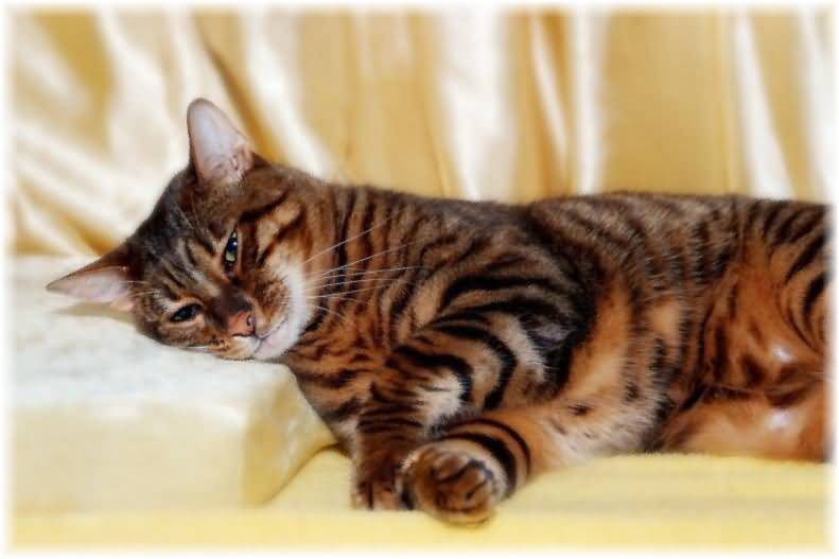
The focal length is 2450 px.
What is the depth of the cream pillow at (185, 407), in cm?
153.5
